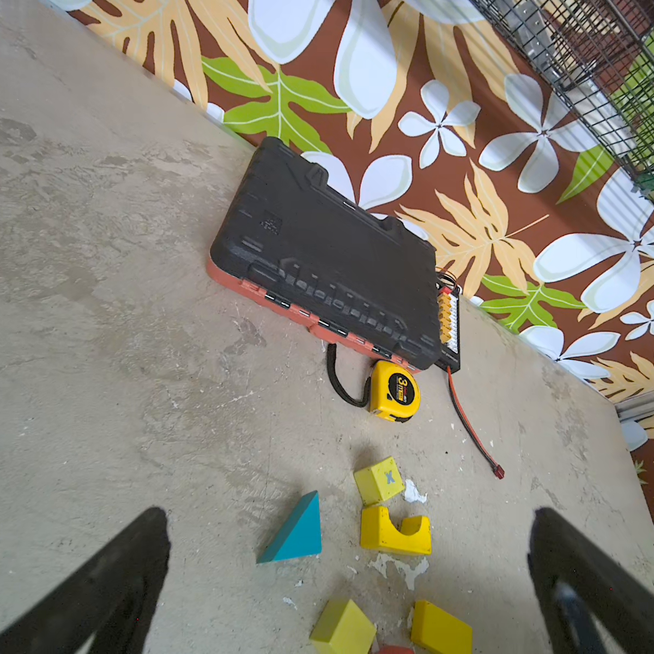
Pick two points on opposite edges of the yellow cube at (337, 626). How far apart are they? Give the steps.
True size ≈ 4.3 cm
Edges: (315, 626), (374, 626)
Size in pixels = 374 - 315 = 59 px
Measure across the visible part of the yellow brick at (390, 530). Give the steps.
True size ≈ 6.5 cm
Edges: (361, 525), (430, 537)
Size in pixels = sqrt((430 - 361)^2 + (537 - 525)^2) = 70 px
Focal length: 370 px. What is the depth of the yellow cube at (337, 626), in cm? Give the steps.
Depth = focal length * true size / size in pixels = 370 * 4.3 / 59 = 27.0 cm
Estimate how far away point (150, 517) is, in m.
0.088
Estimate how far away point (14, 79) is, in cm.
33.8
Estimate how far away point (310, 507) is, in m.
0.281
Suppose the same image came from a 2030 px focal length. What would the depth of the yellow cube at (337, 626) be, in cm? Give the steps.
Depth = focal length * true size / size in pixels = 2030 * 4.3 / 59 = 147.9 cm
